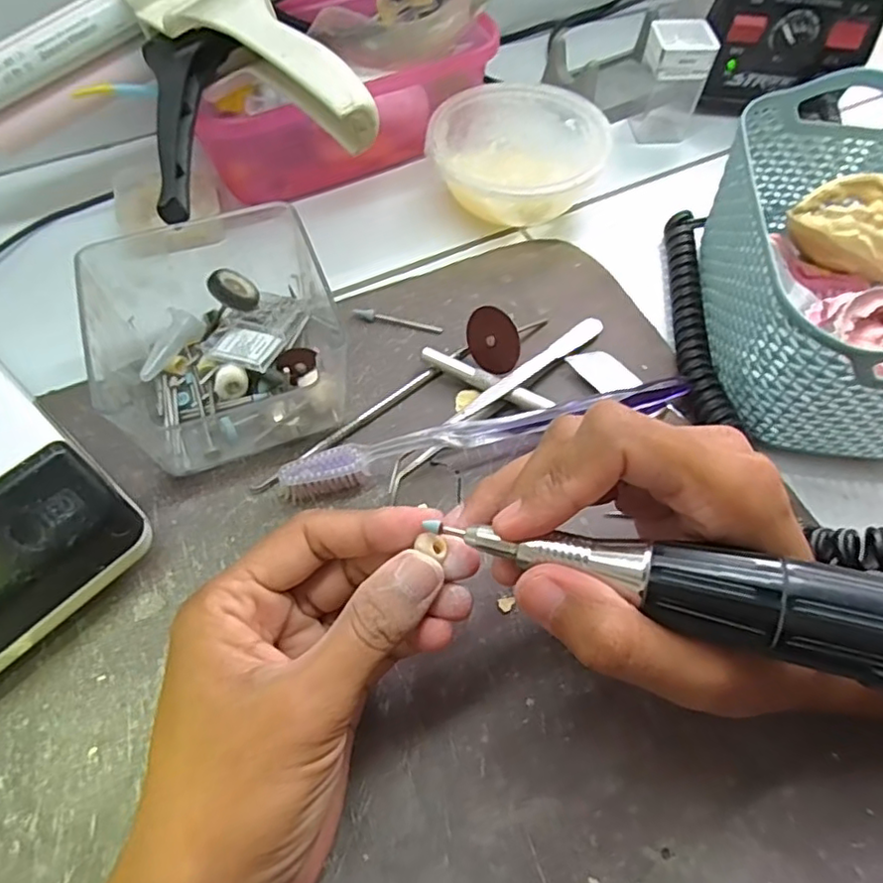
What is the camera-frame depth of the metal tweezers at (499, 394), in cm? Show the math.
Edge pixels: (390, 483), (597, 318)
Physical size across the line of sight: about 12.7 cm
Apparent size = sqrt((597 - 390)^2 + (483 - 318)^2) = 265 px
Focal length: about 620 px
Distance from the camera = focal length * physical size / apparent size = 620 * 12.7 / 265 = 29.7 cm
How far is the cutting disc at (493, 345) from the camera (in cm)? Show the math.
Edge pixels: (493, 306), (493, 374)
Physical size across the line of sight: about 3.4 cm
Apparent size = 374 - 306 = 68 px
Distance from the camera = focal length * physical size / apparent size = 620 * 3.4 / 68 = 31.0 cm
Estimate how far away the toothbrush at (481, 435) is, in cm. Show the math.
Edge pixels: (277, 480), (684, 395)
Physical size across the line of sight: about 18.9 cm
Apparent size = sqrt((684 - 277)^2 + (480 - 395)^2) = 416 px
Distance from the camera = focal length * physical size / apparent size = 620 * 18.9 / 416 = 28.2 cm
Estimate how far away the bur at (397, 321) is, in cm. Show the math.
Edge pixels: (351, 311), (441, 333)
Physical size across the line of sight: about 4.9 cm
Apparent size = sqrt((441 - 351)^2 + (333 - 311)^2) = 93 px
Distance from the camera = focal length * physical size / apparent size = 620 * 4.9 / 93 = 32.7 cm
